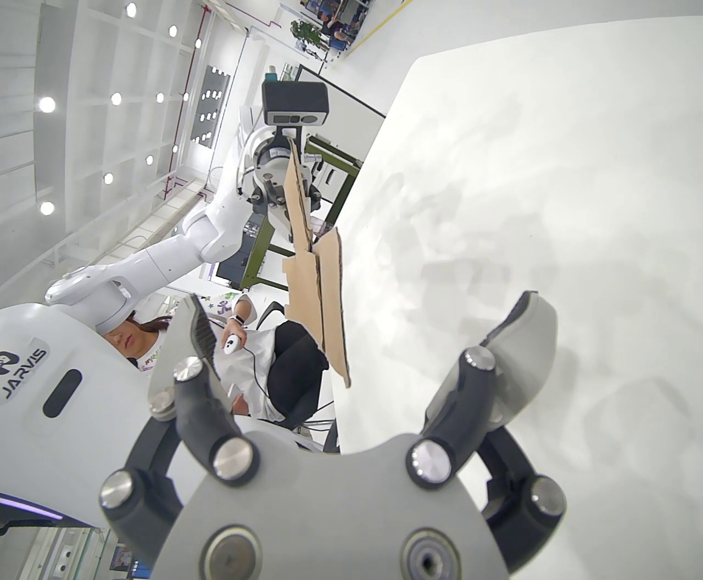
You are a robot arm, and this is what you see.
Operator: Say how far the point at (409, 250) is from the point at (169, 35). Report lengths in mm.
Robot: Approx. 7159 mm
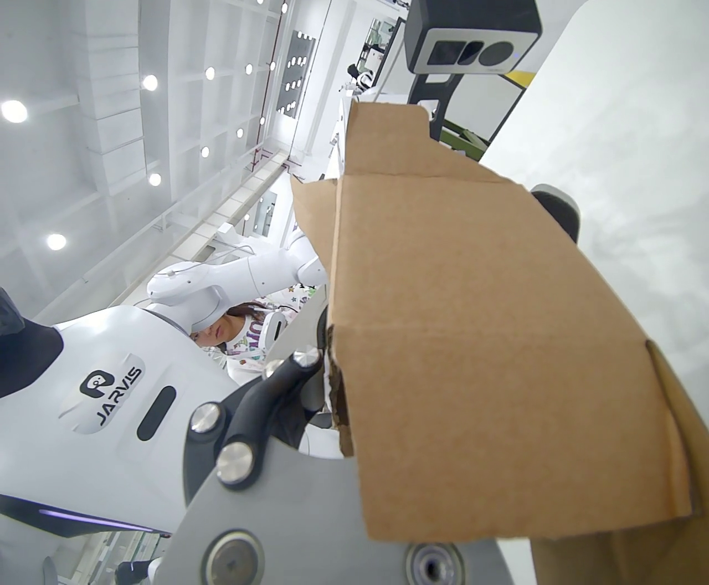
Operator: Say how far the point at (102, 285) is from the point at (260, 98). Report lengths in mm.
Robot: Approx. 5121 mm
